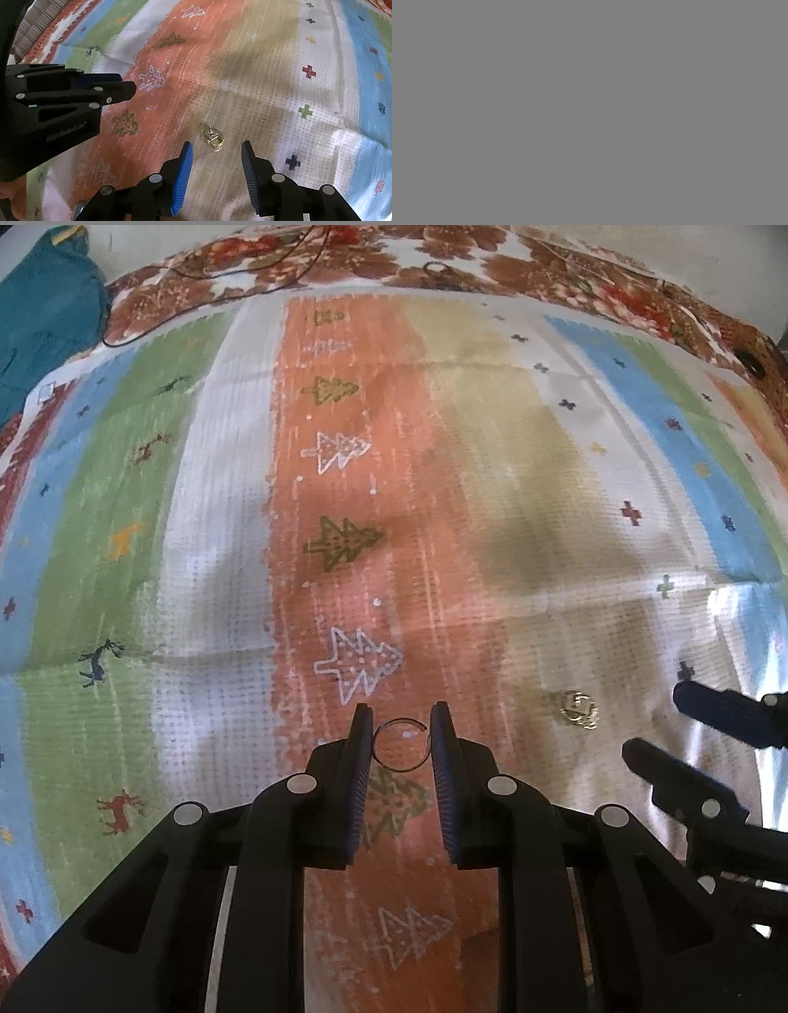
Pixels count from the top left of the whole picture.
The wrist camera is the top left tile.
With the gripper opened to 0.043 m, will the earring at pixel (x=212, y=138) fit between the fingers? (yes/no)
Yes.
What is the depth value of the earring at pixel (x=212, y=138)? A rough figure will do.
0.17 m.
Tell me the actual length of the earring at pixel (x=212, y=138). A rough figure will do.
0.03 m.
